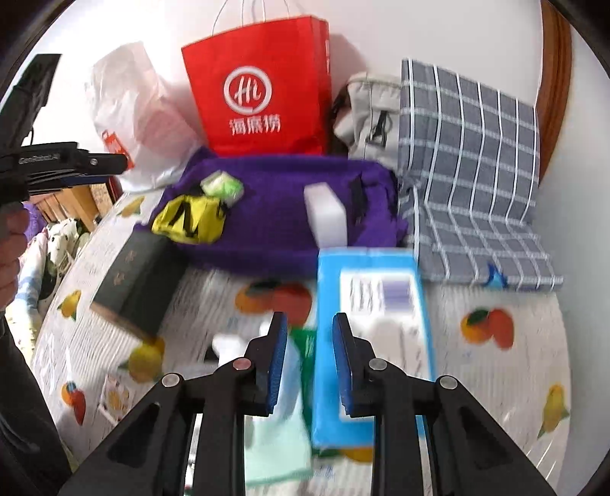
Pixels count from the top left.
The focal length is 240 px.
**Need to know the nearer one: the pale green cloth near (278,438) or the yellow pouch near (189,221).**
the pale green cloth

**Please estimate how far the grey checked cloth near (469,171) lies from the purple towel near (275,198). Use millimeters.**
approximately 295 millimeters

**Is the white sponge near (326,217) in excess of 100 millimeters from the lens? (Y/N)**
Y

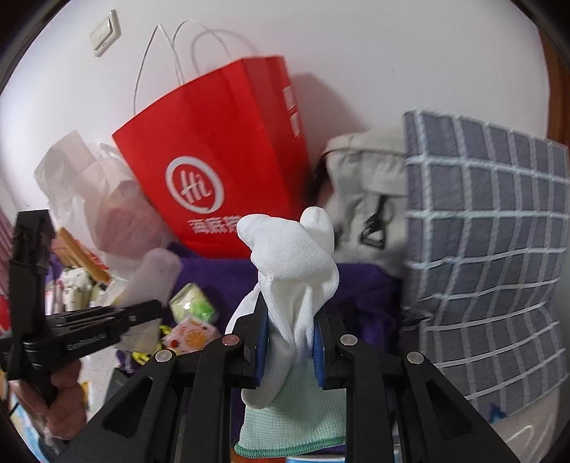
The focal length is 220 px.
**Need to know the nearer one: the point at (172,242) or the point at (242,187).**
the point at (242,187)

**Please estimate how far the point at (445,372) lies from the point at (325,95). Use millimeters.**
approximately 360 millimeters

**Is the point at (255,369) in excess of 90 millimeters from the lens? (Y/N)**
N

